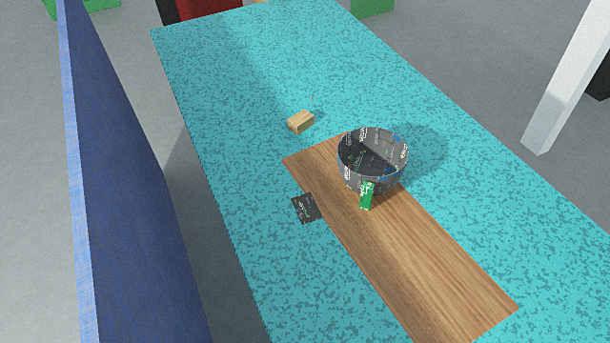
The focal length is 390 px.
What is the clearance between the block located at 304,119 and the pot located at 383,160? 162 mm.
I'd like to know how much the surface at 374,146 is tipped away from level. 77°.
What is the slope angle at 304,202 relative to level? 0°.
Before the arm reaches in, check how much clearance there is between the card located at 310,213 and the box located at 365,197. 92 mm.
